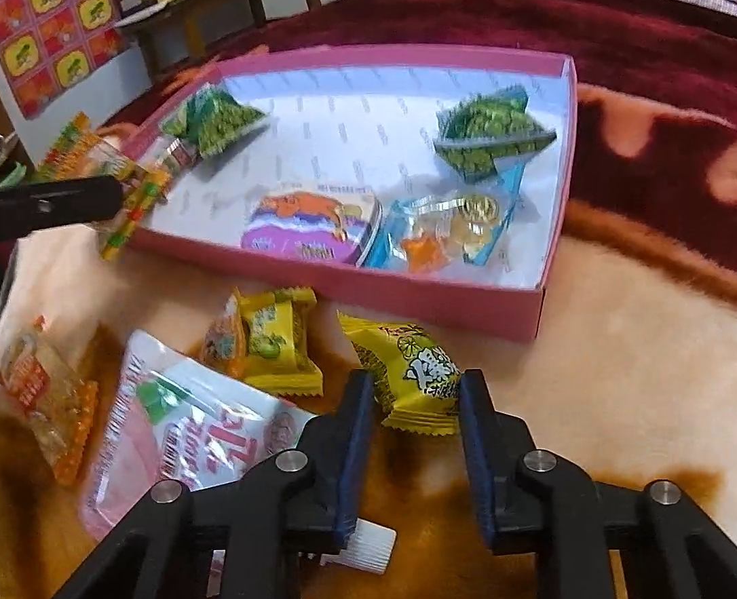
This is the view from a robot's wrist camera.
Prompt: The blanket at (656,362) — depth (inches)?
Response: 4.7 inches.

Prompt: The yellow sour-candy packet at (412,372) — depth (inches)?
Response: 4.5 inches.

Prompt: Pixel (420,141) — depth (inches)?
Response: 8.5 inches.

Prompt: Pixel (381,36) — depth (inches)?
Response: 14.4 inches.

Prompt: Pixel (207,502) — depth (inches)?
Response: 2.9 inches.

